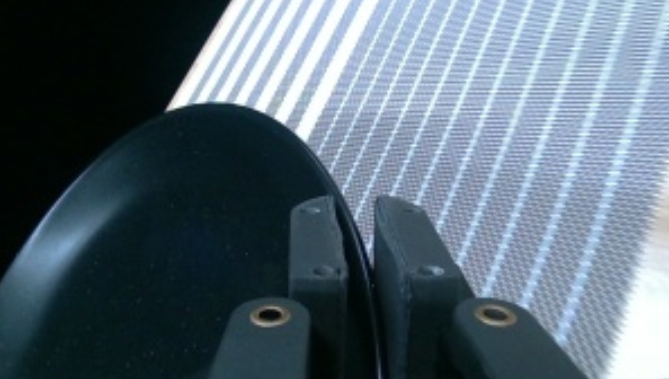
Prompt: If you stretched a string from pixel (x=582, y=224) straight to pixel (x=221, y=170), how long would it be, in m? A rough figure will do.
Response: 0.12 m

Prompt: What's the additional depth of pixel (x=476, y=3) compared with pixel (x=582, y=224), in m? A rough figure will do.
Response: 0.08 m

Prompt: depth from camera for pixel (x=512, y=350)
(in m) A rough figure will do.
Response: 0.06 m

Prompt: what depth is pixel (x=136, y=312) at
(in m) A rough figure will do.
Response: 0.19 m

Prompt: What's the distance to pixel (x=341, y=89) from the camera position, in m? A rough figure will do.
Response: 0.25 m

